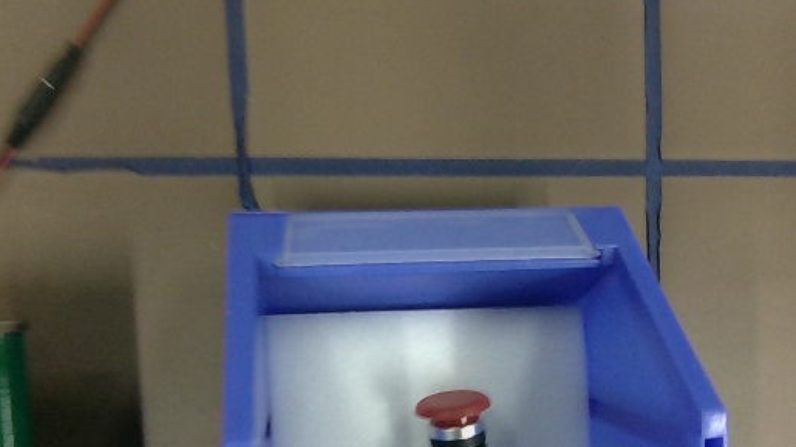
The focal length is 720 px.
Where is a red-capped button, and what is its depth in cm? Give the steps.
Position in the image: (455, 409)
Endpoints: (416, 414), (488, 404)
Size in the image = √((488 - 416)² + (414 - 404)²) = 73 px
Real size ≈ 3.6 cm
Distance from the camera = focal length × real size / size in the image = 720 × 3.6 / 73 = 35.5 cm
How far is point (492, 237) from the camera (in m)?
0.347
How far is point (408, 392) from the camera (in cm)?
37.9
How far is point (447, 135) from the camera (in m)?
0.402
